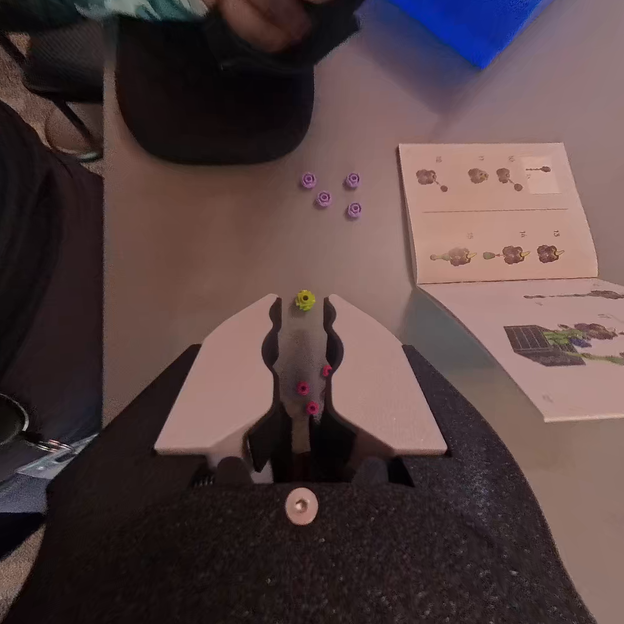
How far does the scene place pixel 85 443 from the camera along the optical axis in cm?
18.9

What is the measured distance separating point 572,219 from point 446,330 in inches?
4.62

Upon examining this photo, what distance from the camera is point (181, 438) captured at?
0.06 meters

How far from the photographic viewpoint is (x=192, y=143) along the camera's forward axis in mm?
172

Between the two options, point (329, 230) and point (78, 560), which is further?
point (329, 230)

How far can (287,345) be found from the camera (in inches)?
6.47

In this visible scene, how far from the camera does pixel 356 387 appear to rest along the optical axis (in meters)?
0.08

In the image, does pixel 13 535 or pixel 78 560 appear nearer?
pixel 78 560

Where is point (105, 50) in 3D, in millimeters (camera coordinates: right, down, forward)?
(-144, -182, 191)

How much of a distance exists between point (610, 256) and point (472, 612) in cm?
24.5

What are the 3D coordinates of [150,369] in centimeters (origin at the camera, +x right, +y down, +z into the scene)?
(-9.4, 3.3, 15.6)

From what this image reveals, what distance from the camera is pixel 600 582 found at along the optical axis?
5.99 inches

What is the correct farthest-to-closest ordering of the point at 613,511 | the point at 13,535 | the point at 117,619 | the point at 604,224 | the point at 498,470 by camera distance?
the point at 13,535 > the point at 604,224 > the point at 613,511 > the point at 498,470 > the point at 117,619

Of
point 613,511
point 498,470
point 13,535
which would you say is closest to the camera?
point 498,470

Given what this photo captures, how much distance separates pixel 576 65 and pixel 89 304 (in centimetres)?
39.0

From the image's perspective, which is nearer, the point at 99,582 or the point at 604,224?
the point at 99,582

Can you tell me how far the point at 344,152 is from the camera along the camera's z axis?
0.626ft

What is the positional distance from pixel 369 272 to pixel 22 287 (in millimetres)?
201

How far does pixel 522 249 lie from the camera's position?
0.598ft

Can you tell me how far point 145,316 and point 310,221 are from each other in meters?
0.12

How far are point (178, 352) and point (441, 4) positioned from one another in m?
0.28

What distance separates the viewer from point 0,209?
0.467 feet

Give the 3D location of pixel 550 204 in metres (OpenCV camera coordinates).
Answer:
(0.160, -0.072, 0.190)
